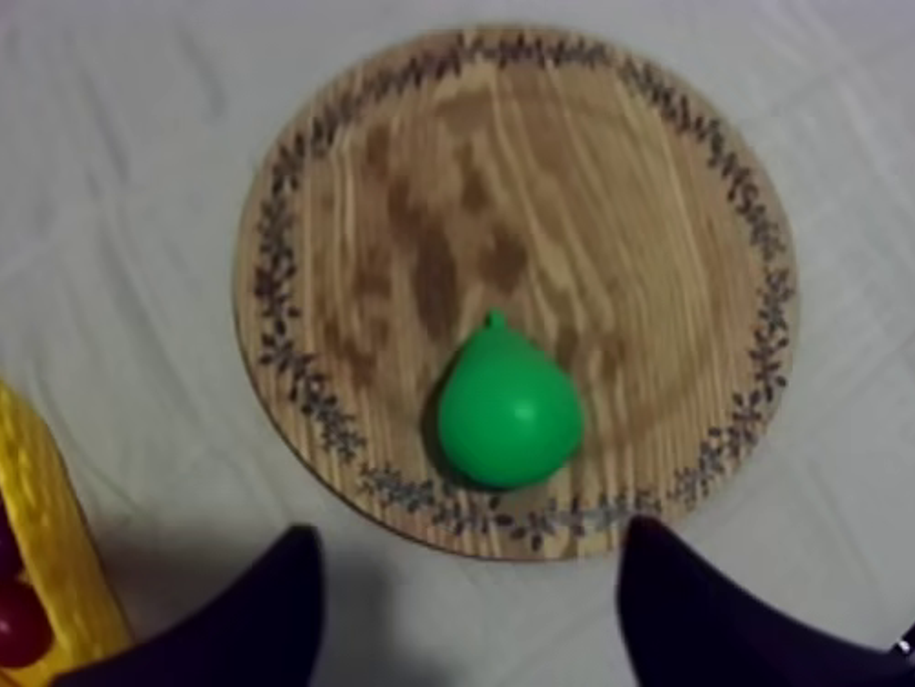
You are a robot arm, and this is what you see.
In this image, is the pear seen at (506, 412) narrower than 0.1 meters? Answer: yes
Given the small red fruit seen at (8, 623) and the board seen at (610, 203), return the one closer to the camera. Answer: the small red fruit
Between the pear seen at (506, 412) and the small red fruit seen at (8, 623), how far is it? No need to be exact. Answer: ~0.29 meters
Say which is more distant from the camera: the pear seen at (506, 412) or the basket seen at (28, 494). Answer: the pear
